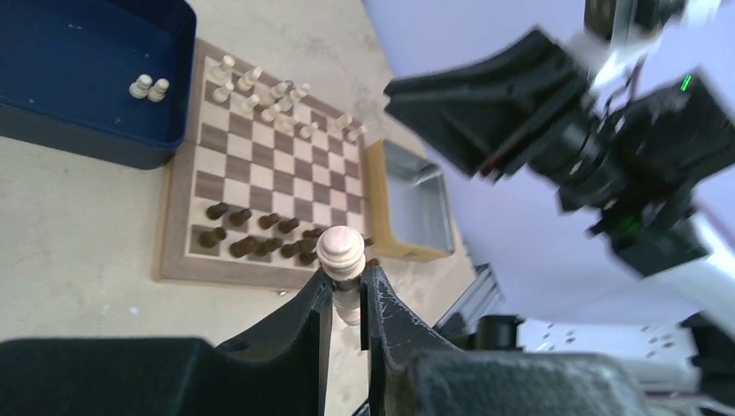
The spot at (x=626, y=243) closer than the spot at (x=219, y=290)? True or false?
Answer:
True.
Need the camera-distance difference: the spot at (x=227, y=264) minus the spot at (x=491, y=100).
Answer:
The spot at (x=227, y=264) sits 5.4 inches further back.
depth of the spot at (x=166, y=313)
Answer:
13.7 inches, roughly.
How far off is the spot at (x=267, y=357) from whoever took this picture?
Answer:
That's 2.4 inches.
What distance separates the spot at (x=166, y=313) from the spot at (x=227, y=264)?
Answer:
2.7 inches or so.
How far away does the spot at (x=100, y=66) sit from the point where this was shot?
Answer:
14.5 inches from the camera.
